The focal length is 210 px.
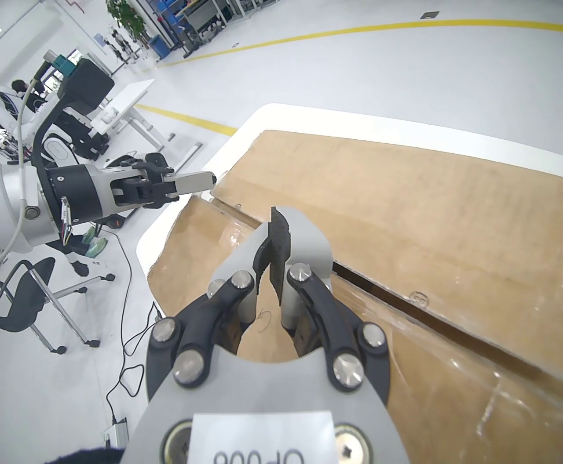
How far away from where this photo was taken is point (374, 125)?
0.403 metres

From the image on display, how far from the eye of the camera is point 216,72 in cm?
279.8

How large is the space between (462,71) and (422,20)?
2.634 ft

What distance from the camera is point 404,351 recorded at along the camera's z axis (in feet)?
0.355

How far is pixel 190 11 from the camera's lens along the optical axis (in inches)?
145.92

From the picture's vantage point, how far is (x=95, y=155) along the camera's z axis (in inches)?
129.00

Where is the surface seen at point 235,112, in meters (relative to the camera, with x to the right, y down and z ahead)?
(-0.366, -1.069, 1.995)

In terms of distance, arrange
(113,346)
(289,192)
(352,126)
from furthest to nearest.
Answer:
(113,346) → (352,126) → (289,192)

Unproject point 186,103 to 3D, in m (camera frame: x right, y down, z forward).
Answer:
(-1.144, -1.593, 2.723)

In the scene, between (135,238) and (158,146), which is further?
(158,146)

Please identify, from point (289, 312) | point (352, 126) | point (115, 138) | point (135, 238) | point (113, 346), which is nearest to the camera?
point (289, 312)

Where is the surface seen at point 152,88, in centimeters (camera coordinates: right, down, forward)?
(-235.2, -265.5, 399.0)

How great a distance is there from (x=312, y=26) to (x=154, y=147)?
228.1 cm

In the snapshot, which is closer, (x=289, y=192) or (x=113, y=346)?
(x=289, y=192)

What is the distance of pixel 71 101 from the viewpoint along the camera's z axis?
0.571 feet

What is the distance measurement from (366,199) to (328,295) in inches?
4.29

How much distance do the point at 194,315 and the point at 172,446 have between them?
3.4cm

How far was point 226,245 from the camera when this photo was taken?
203mm

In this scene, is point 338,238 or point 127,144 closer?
point 338,238

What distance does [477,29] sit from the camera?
3.876 feet

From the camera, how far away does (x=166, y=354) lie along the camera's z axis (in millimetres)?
63

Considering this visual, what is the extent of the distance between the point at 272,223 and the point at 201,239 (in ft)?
0.417
